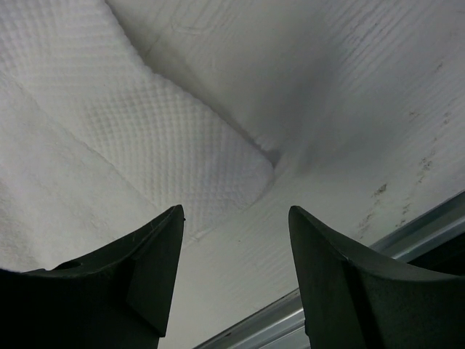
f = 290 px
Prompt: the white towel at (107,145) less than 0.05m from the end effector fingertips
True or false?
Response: false

